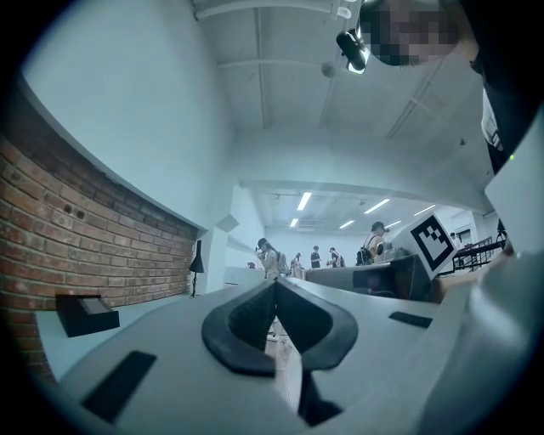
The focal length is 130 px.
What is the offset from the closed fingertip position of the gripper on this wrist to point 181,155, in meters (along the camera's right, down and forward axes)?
(-0.709, -0.504, 0.701)

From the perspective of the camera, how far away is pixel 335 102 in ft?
5.149

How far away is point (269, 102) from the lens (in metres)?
1.634

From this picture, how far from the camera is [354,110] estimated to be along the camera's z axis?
64.12 inches

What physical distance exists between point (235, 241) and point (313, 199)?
268.7 cm

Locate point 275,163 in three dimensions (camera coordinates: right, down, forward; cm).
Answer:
(3.7, -72.0, 173.2)

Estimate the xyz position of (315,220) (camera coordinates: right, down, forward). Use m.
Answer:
(1.654, 0.226, 4.851)

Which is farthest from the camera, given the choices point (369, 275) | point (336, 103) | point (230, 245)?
point (230, 245)

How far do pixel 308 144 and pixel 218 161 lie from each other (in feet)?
4.559

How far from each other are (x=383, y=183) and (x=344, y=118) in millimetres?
1344

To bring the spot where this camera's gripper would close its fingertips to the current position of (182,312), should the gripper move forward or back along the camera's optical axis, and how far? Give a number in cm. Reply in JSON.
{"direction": "back", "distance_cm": 6.2}

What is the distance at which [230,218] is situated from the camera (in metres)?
1.486

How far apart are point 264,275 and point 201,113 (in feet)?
7.004

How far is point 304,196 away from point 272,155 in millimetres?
2052

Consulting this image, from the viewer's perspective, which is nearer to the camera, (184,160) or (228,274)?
(184,160)

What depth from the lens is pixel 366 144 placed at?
1867 mm

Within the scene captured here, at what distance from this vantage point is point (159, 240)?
2.560 feet

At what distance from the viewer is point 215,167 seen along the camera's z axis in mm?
1405

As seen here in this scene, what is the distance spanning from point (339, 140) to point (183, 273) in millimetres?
2854

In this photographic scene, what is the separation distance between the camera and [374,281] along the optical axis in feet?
0.339

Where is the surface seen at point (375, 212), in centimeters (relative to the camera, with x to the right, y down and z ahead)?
(382.9, -6.9, 408.9)

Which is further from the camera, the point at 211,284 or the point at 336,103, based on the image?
the point at 336,103

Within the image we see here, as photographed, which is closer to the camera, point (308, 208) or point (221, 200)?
point (221, 200)

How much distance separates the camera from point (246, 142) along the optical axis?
1.897m

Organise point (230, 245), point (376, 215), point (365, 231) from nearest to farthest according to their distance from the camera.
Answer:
1. point (230, 245)
2. point (376, 215)
3. point (365, 231)

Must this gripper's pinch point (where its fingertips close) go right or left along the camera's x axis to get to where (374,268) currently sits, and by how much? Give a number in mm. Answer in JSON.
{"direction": "right", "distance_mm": 97}

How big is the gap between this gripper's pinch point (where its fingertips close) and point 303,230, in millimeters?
5046
